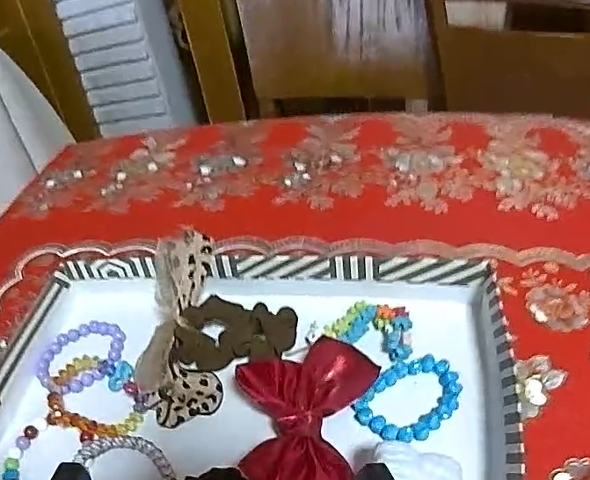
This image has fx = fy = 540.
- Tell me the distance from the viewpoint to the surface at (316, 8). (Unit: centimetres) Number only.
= 96.0
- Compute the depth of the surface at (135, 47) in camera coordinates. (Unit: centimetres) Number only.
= 109.6
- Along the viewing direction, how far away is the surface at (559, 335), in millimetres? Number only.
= 346
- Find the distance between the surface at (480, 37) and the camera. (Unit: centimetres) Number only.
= 85.8
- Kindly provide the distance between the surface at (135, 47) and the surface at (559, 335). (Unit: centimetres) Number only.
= 103.3
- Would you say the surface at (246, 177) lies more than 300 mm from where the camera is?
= Yep.
